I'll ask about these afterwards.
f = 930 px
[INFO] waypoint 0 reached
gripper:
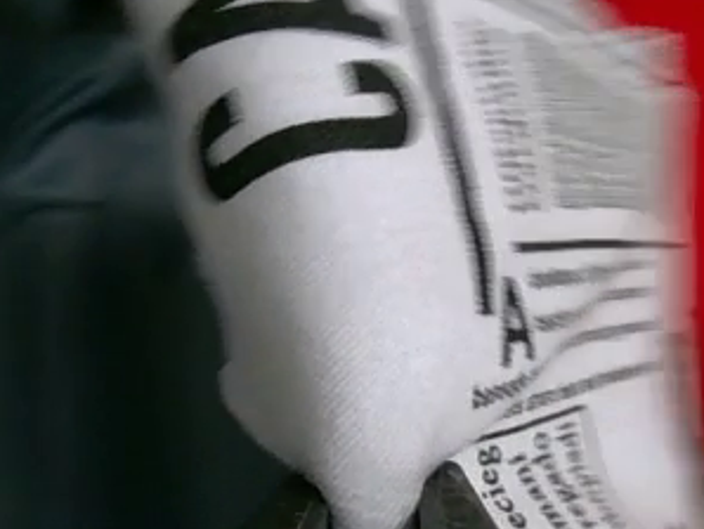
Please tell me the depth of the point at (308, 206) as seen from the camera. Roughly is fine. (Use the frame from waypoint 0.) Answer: 13 cm
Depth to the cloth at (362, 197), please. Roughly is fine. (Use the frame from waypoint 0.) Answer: 13 cm
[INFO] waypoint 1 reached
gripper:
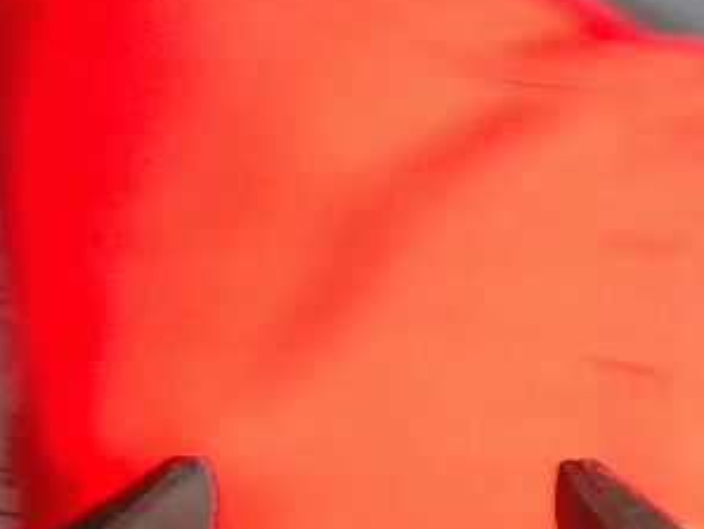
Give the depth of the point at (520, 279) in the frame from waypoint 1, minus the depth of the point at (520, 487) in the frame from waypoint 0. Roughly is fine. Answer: 12 cm
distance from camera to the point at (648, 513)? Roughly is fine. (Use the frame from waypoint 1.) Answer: 11 cm
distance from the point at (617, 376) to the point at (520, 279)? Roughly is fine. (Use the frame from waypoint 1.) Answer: 4 cm
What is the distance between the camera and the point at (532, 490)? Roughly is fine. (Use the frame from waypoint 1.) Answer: 26 cm
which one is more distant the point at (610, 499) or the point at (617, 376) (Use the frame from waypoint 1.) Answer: The point at (617, 376)
